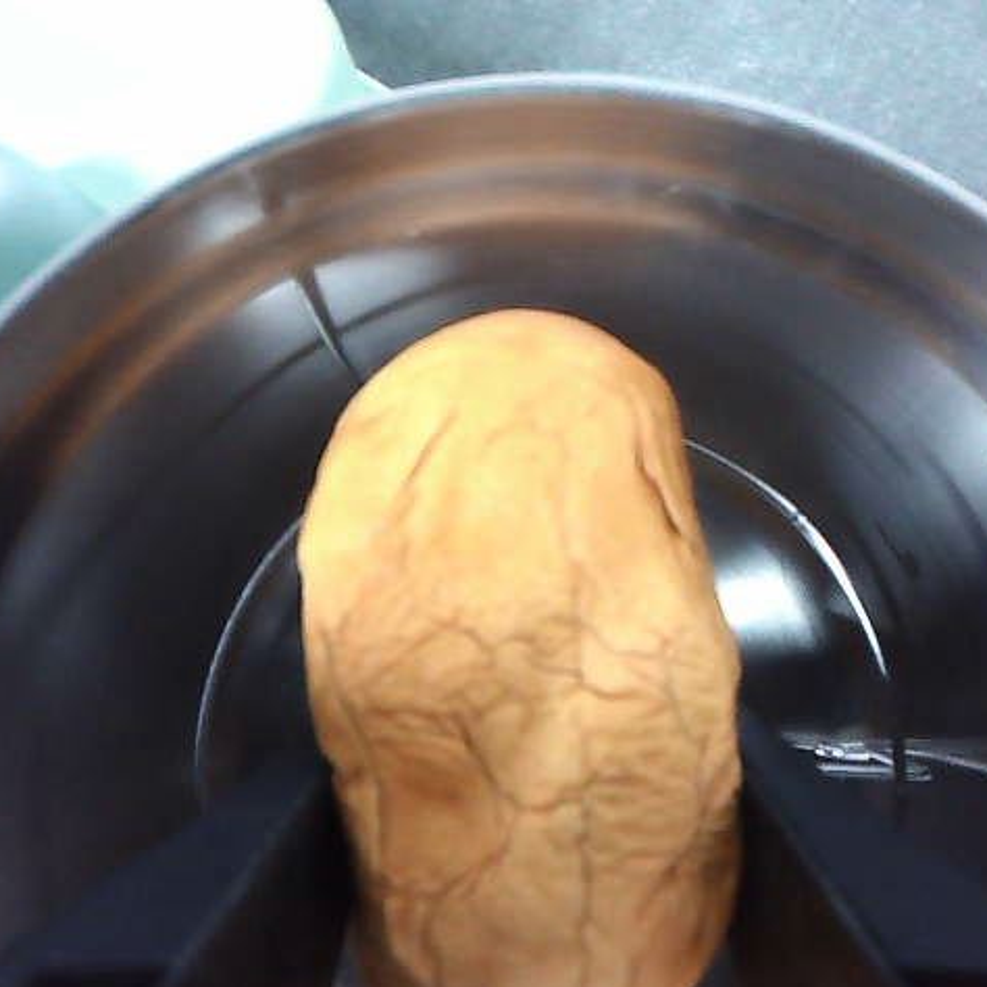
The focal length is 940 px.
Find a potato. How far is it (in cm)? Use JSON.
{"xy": [515, 667], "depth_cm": 8.2}
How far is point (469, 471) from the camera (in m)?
0.09
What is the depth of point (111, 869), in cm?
13.3
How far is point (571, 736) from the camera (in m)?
0.08
